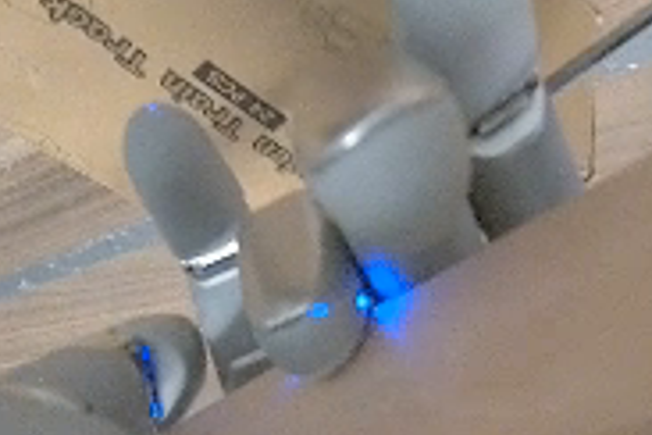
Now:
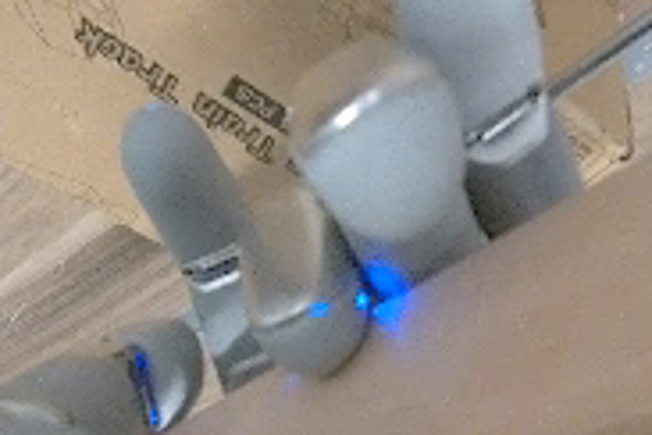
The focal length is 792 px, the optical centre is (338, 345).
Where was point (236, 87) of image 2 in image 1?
[208, 71]
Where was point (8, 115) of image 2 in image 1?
out of view
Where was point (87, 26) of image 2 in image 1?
out of view
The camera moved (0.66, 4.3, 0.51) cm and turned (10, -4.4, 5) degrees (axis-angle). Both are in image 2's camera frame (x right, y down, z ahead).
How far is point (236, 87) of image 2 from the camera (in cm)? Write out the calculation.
In image 1: (208, 71)
Lens distortion: small, but non-square pixels can throw off triangulation
Depth by eye ≈ 24.5 cm
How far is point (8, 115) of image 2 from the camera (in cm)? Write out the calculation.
In image 1: out of view, so can't triangulate
Depth by eye ≈ 26.5 cm
